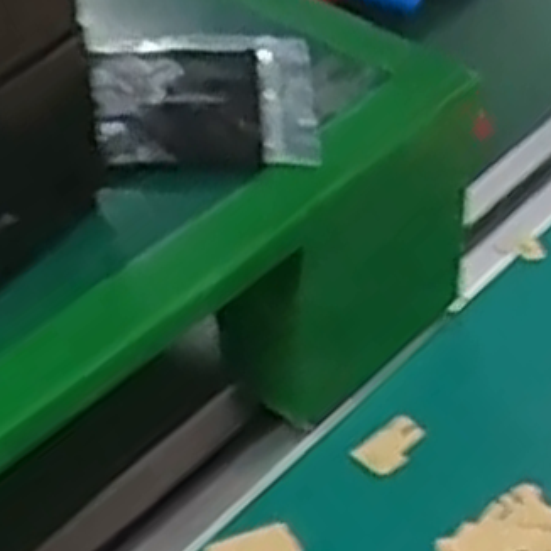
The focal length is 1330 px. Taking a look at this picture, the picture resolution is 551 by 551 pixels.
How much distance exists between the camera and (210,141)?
420mm

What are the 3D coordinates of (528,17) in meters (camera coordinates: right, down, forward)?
(0.171, -0.175, 0.903)

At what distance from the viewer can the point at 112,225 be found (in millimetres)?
391

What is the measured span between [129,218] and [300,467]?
0.116 metres

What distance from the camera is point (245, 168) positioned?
0.413m

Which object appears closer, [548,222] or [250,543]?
[250,543]

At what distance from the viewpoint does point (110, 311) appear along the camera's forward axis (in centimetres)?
37.1

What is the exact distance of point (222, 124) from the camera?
1.392ft

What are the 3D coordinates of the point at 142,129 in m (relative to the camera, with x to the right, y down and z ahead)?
(-0.041, -0.045, 0.422)

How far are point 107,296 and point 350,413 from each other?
0.430 ft

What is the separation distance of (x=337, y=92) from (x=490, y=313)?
0.124 meters

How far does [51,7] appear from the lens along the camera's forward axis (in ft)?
1.155

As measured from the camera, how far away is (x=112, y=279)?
37.8cm

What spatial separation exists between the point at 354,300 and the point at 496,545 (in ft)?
0.311

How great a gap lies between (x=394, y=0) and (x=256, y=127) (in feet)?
0.882

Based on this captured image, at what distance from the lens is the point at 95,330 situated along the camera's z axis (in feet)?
1.207

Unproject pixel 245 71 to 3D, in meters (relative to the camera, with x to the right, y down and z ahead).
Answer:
(-0.009, -0.066, 0.443)

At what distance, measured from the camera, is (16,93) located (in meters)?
0.352

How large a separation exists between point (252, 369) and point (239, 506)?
0.050 m
